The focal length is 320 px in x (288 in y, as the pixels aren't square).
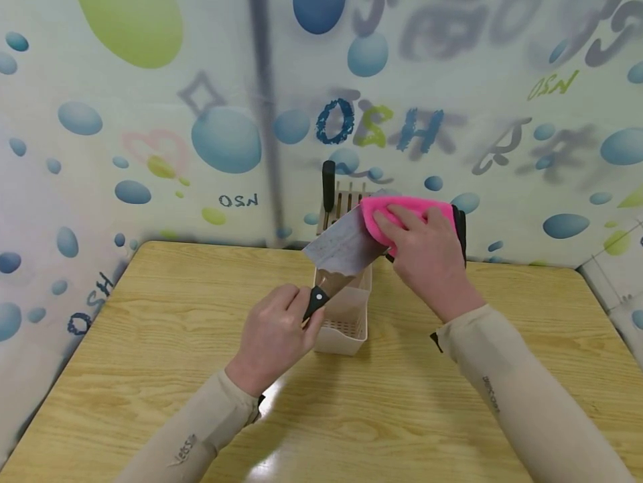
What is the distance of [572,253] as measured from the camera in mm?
707

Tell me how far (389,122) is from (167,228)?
1.806ft

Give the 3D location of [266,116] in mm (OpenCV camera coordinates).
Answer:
(-85, -213, 485)

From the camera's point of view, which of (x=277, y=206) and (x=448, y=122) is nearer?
(x=448, y=122)

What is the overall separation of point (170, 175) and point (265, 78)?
28.5 centimetres

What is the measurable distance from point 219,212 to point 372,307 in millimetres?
380

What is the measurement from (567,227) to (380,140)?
1.293ft

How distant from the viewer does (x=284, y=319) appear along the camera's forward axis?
1.114 ft

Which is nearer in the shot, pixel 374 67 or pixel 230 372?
pixel 230 372

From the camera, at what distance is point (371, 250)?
1.542 ft

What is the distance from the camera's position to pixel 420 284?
375mm

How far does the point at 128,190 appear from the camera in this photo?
0.612 metres

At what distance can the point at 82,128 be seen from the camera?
1.635 ft

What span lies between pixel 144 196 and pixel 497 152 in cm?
67.0

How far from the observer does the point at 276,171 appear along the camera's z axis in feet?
1.888

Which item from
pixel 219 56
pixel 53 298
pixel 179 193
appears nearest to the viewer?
pixel 219 56

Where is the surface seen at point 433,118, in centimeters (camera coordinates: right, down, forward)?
(16.9, -20.8, 49.6)

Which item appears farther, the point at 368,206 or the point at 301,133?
the point at 301,133

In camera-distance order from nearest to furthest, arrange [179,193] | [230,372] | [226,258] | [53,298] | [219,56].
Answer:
[230,372]
[219,56]
[53,298]
[179,193]
[226,258]

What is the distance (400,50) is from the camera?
439 mm

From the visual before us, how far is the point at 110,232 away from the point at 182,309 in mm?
234

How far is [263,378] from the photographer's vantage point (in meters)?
0.345

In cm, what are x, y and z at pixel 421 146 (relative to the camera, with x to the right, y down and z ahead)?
(16.5, -17.4, 53.9)
